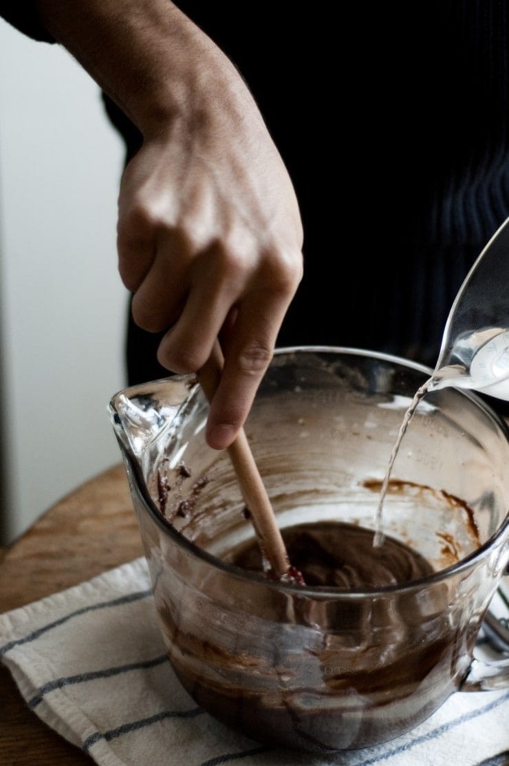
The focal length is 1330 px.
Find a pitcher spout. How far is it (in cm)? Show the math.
Location: (148, 414)
Edge pixels: (120, 448), (185, 375)
Size in pixels = √((185 − 120)² + (448 − 375)²) = 98 px
Physical size ≈ 5.1 cm
Depth = focal length × physical size / size in pixels = 1330 × 5.1 / 98 = 69.2 cm
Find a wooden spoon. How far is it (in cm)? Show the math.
Location: (250, 483)
Edge pixels: (214, 347), (287, 580)
Size in pixels = √((287 − 214)² + (580 − 347)²) = 244 px
Physical size ≈ 12.6 cm
Depth = focal length × physical size / size in pixels = 1330 × 12.6 / 244 = 68.7 cm
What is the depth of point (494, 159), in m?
0.860
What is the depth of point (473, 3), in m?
0.813
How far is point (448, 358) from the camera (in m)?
0.680
